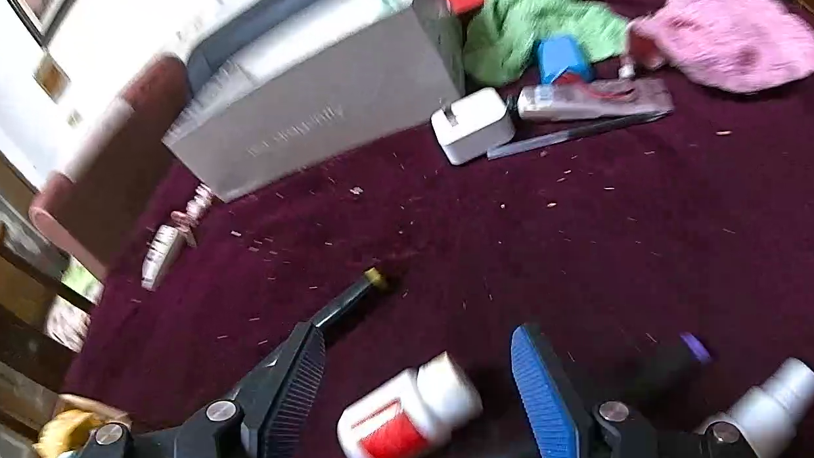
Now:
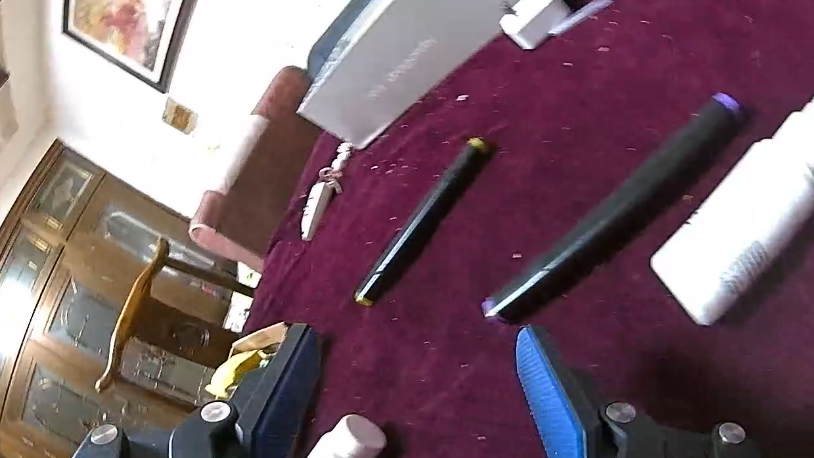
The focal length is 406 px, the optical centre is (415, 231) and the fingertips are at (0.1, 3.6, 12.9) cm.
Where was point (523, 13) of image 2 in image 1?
[463, 122]
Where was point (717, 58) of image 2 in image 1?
[685, 272]
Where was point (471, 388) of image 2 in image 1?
out of view
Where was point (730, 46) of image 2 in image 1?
[702, 261]
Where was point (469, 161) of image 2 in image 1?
[363, 296]
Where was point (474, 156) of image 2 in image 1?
[369, 291]
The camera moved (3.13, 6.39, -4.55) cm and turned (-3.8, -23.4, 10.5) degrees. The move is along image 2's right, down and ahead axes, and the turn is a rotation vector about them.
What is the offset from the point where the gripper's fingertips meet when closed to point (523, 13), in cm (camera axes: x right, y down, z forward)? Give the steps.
Same point in image 1: (463, 122)
Lens distortion: too large to triangulate
Estimated depth ≈ 26.6 cm
Right of the camera ≈ 8.2 cm
Down from the camera ≈ -16.4 cm
From the fingertips = (right, down, depth) − fingertips = (8.2, -16.4, 26.6) − (0.1, 3.6, 12.9) = (8.1, -20.0, 13.7) cm
Between the fingers? no
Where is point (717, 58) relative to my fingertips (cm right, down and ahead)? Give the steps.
Same point in image 1: (685, 272)
Lens distortion: too large to triangulate
Estimated depth ≈ 13.8 cm
Right of the camera ≈ 14.3 cm
Down from the camera ≈ -8.1 cm
From the fingertips = (right, down, depth) − fingertips = (14.3, -8.1, 13.8) − (0.1, 3.6, 12.9) = (14.2, -11.7, 0.9) cm
Between the fingers? no
